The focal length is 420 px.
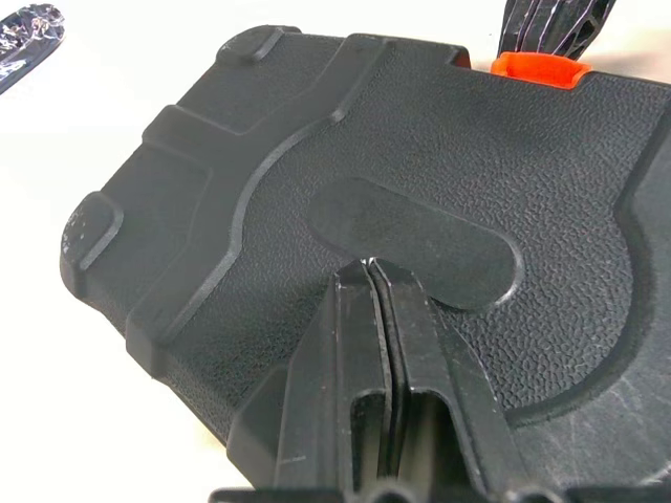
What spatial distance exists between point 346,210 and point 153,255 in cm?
6.7

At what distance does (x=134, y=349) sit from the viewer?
0.125 metres

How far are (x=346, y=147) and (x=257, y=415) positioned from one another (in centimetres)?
8.6

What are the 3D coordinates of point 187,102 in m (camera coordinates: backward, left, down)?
(-0.178, 0.064, -0.065)

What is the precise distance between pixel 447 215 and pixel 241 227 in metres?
0.062

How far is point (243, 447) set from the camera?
97 millimetres

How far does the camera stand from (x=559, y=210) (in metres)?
0.106

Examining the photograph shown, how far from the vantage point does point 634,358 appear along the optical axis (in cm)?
8.4

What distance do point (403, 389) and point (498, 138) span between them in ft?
0.297

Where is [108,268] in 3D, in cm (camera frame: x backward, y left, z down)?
(-14.1, 7.7, 0.6)

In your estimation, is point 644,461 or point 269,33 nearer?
point 644,461

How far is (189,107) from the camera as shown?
0.175 meters

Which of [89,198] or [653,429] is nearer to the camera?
[653,429]

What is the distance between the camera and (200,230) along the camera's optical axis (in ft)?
0.446

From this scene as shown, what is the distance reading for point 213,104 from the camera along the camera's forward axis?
171mm

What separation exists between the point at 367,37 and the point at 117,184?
0.114m

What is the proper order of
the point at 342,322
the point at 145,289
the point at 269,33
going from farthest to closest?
the point at 269,33 → the point at 145,289 → the point at 342,322

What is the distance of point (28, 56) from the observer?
11.27 inches

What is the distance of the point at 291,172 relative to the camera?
5.39 inches

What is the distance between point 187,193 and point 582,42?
0.137m

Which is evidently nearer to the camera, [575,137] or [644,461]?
[644,461]

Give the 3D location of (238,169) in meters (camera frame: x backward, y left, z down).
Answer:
(-0.145, 0.034, -0.029)

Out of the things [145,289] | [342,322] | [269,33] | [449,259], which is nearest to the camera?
[342,322]
